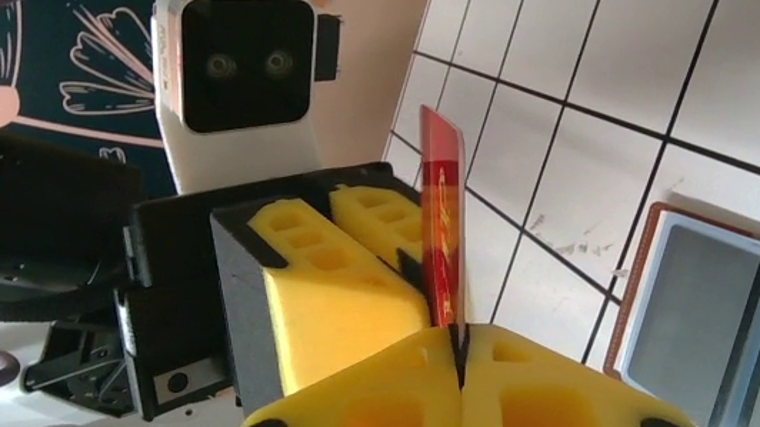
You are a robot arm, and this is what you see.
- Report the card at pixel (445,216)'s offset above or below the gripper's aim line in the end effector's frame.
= Up by 2.4 cm.
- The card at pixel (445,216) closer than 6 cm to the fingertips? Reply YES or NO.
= YES.
